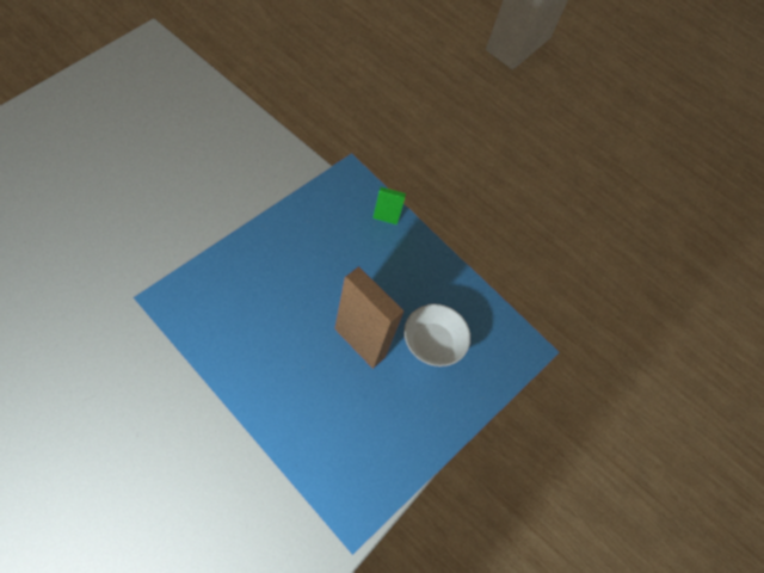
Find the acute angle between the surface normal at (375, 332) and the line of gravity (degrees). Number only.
90

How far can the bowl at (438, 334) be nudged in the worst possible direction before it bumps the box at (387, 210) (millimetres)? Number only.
152

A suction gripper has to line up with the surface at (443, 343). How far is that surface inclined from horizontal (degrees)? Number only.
0

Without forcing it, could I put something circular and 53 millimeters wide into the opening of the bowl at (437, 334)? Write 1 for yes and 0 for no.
1

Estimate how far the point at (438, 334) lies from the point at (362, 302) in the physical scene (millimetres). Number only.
182

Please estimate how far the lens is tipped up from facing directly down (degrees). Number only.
28

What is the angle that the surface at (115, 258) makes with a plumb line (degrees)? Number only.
90

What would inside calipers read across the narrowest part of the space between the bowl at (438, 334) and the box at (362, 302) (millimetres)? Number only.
27

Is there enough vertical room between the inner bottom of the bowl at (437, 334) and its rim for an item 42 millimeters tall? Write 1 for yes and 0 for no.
0

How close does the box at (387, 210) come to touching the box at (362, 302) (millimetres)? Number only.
174

